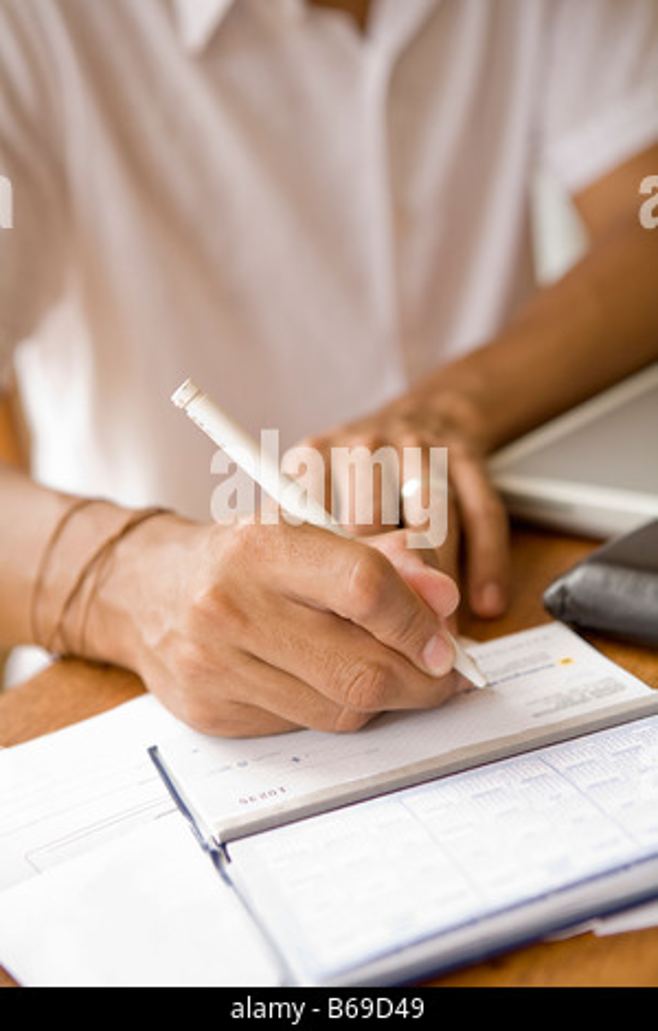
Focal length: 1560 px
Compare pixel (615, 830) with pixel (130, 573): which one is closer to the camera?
Pixel (615, 830).
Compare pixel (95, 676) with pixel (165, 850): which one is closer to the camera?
Pixel (165, 850).
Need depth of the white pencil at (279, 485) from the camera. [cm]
Roughly 47.7 centimeters.
